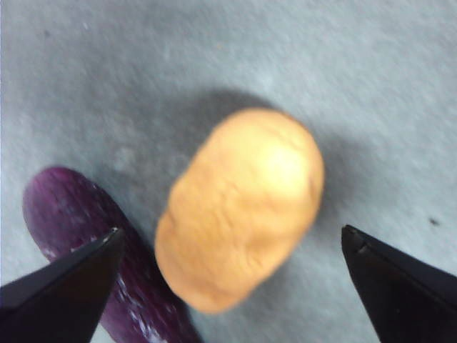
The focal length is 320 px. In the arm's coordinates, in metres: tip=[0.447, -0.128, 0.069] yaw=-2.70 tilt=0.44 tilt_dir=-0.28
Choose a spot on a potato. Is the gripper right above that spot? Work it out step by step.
Potato: at (245, 200)
Spot straight below the gripper: (233, 237)
Offset right in the image ~ 0.005 m
Offset up in the image ~ 0.016 m
Image right, in the arm's axes = (cos(yaw), sin(yaw)) = (cos(-2.70), sin(-2.70)) = (-0.904, -0.427)
Image up, in the arm's axes = (-sin(yaw), cos(yaw)) = (0.427, -0.904)
Move = offset right * image right + offset up * image up = 0.005 * (-0.904, -0.427) + 0.016 * (0.427, -0.904) = (0.002, -0.017) m
New position = tip + move = (0.447, -0.128) + (0.002, -0.017) = (0.449, -0.145) m
Length of the move = sqrt(0.002**2 + (-0.017)**2) = 0.017 m
Lined up (within 0.02 m)? 0.017 < 0.02, so yes
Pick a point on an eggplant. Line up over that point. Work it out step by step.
Eggplant: at (68, 212)
Spot straight below the gripper: (233, 237)
Offset right in the image ~ -0.101 m
Offset up in the image ~ 0.002 m
Image right, in the arm's axes = (cos(yaw), sin(yaw)) = (cos(-2.70), sin(-2.70)) = (-0.904, -0.427)
Image up, in the arm's axes = (-sin(yaw), cos(yaw)) = (0.427, -0.904)
Move = offset right * image right + offset up * image up = -0.101 * (-0.904, -0.427) + 0.002 * (0.427, -0.904) = (0.092, 0.041) m
New position = tip + move = (0.447, -0.128) + (0.092, 0.041) = (0.539, -0.087) m
Length of the move = sqrt(0.092**2 + 0.041**2) = 0.101 m
Already lined up (within 0.02 m)? 0.101 >= 0.02, so no
